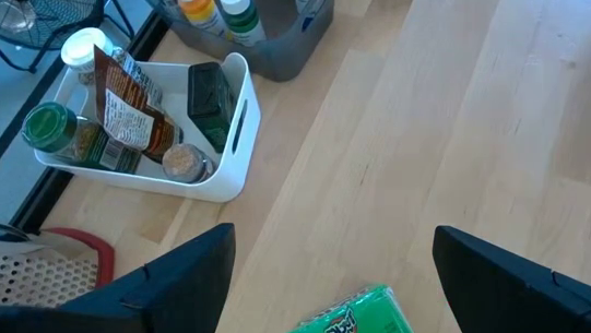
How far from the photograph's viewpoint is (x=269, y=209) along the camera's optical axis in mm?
366

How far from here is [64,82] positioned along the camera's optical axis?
36.1 centimetres

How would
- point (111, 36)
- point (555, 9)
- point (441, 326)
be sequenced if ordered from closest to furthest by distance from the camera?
point (441, 326) < point (555, 9) < point (111, 36)

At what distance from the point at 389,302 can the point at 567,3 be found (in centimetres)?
39.6

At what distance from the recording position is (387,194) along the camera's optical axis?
35.2 centimetres

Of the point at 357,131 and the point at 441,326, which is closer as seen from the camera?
the point at 441,326

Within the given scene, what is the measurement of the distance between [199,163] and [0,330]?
1.001 ft

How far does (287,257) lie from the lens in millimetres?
345

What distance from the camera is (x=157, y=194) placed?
39.1 centimetres

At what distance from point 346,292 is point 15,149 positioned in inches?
66.17

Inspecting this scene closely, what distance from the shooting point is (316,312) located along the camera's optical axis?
0.323 meters

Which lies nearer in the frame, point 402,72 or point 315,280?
point 315,280

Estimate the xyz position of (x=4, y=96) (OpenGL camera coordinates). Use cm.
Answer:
(-130.5, 31.3, -160.0)

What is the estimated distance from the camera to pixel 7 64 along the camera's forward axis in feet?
5.451

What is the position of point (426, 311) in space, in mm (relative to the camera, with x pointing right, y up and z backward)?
(117, -130, -308)

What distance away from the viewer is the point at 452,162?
0.354m

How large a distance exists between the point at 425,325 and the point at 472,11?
1.163ft

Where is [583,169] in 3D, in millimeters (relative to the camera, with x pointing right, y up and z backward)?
(276, -3, -331)

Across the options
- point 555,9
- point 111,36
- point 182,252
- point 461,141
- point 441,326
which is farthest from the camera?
point 111,36

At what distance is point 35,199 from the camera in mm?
391

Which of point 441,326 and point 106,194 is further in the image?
point 106,194

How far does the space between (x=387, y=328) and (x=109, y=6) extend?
6.013 feet

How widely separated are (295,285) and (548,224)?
0.242 metres
